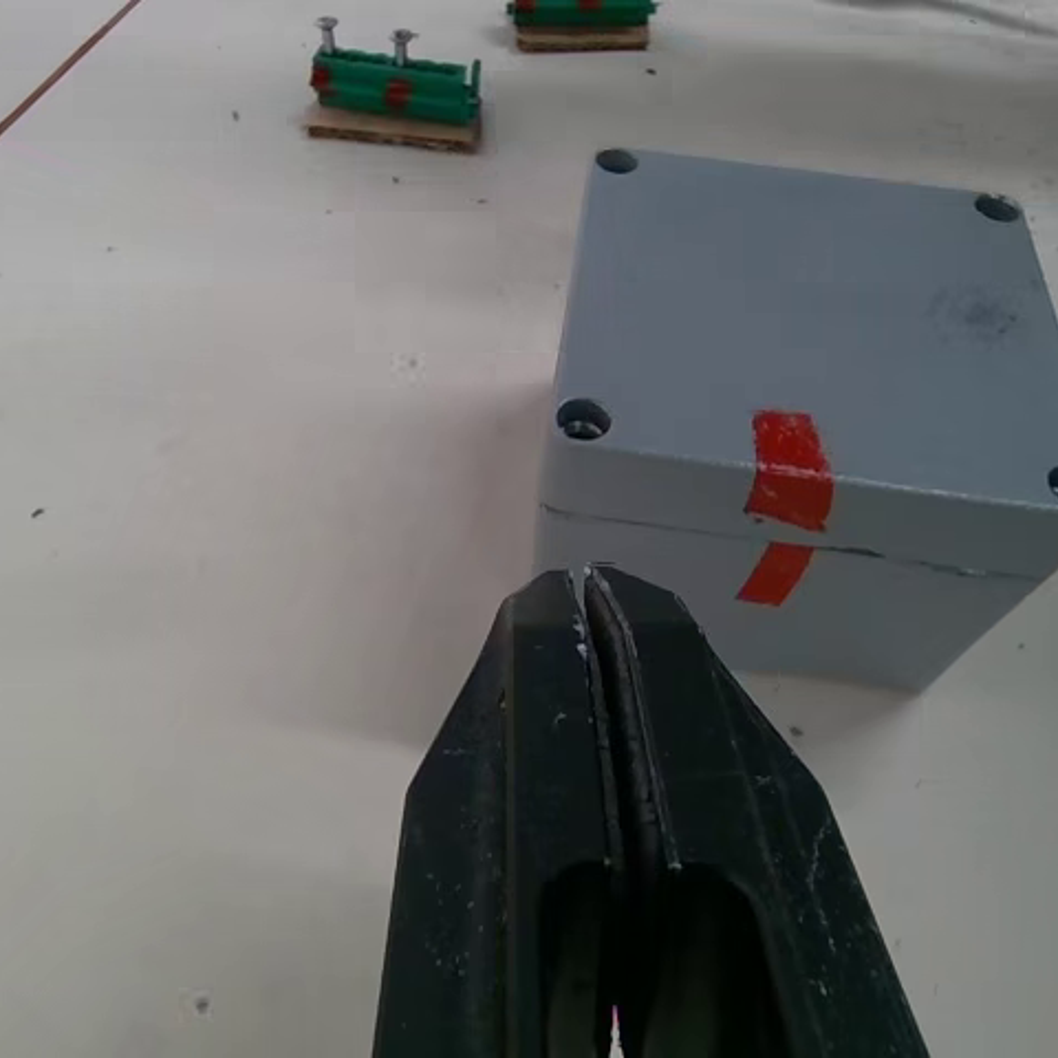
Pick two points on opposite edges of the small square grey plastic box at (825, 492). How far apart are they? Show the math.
Real size ≈ 8.7 cm
Edge pixels: (803, 671), (865, 179)
Size in pixels = √((865 - 803)² + (671 - 179)²) = 496 px
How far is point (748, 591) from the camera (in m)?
0.14
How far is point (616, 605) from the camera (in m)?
0.08
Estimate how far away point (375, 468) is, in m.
0.18
